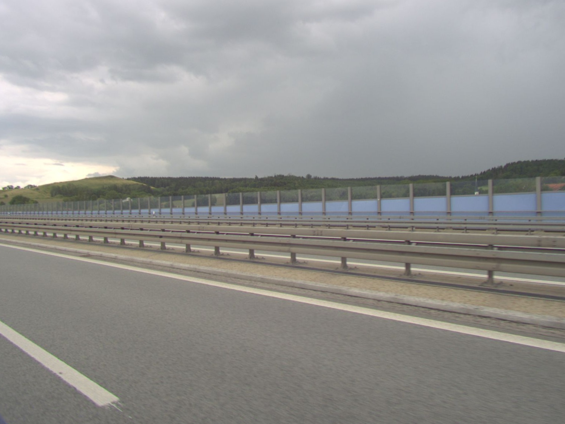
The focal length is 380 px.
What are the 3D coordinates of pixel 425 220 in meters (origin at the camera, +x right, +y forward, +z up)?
(7.48, 20.02, -0.44)

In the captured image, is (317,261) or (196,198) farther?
(196,198)

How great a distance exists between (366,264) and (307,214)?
717 inches

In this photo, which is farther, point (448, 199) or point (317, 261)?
point (448, 199)

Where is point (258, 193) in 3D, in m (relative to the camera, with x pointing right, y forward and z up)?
(-1.89, 29.39, 1.42)

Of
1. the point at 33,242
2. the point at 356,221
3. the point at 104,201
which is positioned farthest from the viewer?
the point at 104,201

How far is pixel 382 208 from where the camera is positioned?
23048 mm

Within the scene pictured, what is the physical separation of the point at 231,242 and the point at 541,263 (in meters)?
6.34

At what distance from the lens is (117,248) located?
13.1 metres

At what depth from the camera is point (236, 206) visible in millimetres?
31100

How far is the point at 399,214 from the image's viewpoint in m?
22.4

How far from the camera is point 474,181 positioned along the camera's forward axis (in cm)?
2002

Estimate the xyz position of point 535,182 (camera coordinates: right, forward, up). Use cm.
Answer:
(1193, 1815, 136)

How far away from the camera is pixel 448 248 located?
621 centimetres

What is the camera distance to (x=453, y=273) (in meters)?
7.14

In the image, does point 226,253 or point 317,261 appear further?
point 226,253

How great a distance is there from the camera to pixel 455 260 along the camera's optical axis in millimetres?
6186

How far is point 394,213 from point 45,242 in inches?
721

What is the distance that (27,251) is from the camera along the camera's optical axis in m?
13.9

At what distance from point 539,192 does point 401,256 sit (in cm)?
1518

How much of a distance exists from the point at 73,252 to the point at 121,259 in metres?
3.28

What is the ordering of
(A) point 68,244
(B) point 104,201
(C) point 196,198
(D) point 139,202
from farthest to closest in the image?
1. (B) point 104,201
2. (D) point 139,202
3. (C) point 196,198
4. (A) point 68,244

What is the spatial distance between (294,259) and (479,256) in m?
4.40
